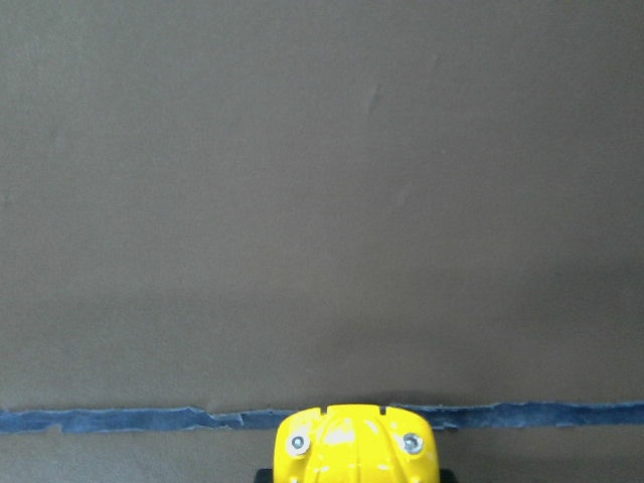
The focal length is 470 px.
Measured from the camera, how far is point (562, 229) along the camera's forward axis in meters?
0.151

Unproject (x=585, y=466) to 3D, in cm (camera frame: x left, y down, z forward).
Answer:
(-9.5, 8.0, 16.8)

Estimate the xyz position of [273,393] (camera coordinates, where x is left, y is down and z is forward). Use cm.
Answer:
(1.8, 5.3, 16.7)

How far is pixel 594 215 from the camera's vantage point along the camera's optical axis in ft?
0.492

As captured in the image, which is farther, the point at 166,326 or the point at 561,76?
the point at 166,326

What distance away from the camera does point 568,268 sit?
15.4 centimetres

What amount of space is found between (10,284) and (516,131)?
17.7 cm

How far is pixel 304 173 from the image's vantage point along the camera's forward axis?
151mm

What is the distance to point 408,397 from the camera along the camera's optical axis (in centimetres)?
16.5

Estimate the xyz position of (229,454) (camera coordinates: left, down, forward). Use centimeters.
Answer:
(3.4, 7.8, 17.3)

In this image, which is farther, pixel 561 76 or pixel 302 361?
pixel 302 361

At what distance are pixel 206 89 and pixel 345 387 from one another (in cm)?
11.1

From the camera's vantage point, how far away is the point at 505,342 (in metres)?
0.160

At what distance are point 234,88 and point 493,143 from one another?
0.083 metres

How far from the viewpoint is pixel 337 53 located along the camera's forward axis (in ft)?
0.470

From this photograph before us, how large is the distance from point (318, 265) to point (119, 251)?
6.8 cm

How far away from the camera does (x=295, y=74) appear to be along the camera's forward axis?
0.476 ft

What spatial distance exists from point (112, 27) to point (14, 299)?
0.099m

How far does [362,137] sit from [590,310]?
0.313 feet

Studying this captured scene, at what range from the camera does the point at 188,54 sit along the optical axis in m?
0.145

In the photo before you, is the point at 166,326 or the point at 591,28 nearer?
the point at 591,28
